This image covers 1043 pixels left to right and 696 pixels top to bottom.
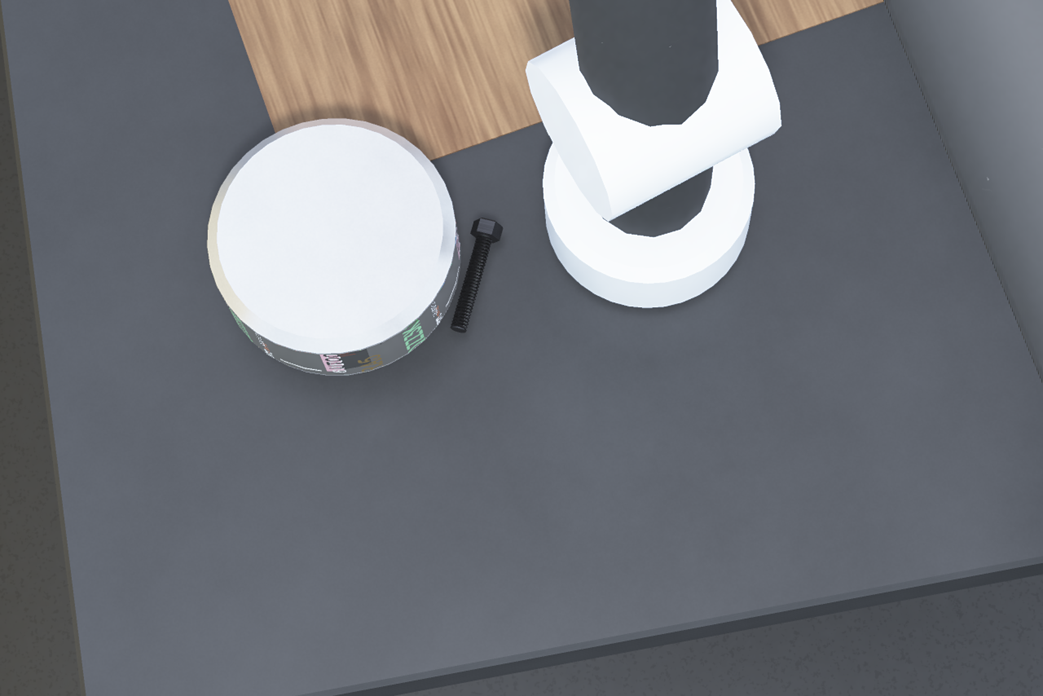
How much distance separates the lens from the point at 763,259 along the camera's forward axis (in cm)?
77.2

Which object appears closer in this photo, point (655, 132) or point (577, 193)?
point (655, 132)

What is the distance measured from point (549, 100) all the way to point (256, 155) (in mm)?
129

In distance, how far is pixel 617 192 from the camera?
25.96 inches

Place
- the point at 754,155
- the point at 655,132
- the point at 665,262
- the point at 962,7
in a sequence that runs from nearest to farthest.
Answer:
the point at 962,7 < the point at 655,132 < the point at 665,262 < the point at 754,155

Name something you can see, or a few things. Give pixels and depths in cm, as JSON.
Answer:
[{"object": "can", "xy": [335, 246], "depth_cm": 74.2}]

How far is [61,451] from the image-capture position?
2.500 ft

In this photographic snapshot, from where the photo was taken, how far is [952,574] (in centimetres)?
73.8

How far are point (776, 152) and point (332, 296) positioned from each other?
17.0 cm

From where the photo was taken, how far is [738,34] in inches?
25.77

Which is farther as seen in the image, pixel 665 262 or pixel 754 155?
pixel 754 155

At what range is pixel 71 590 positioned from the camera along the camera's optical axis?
0.749 meters

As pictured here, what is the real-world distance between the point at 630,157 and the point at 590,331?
4.89 inches

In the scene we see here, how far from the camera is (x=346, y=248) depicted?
741mm

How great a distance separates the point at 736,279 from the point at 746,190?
40 millimetres

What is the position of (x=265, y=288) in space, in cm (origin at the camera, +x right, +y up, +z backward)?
(-8.6, 2.0, -73.8)

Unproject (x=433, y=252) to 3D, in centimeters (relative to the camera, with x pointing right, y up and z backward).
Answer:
(-3.0, 3.2, -74.0)

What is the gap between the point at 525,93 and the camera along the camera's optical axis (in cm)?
79.3
